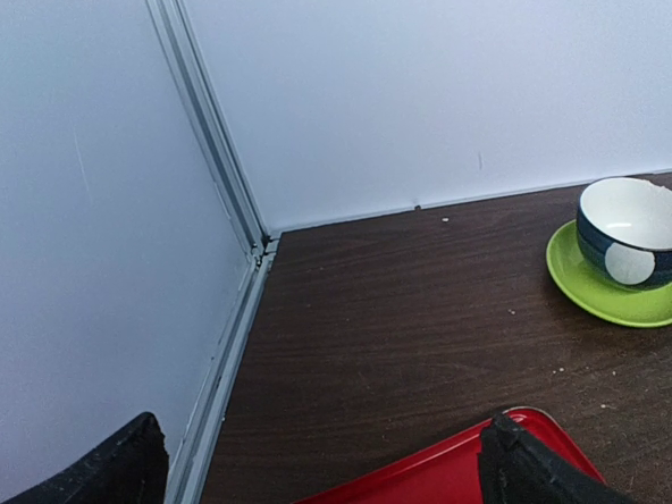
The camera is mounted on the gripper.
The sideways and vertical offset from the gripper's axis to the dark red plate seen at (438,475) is 7 cm to the right and 12 cm down.
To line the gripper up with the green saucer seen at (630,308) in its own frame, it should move 25 cm to the right and 6 cm down.
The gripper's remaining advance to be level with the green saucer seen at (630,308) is 13 cm.
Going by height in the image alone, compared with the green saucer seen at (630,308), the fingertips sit lower.
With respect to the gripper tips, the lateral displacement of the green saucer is 25 cm to the right.
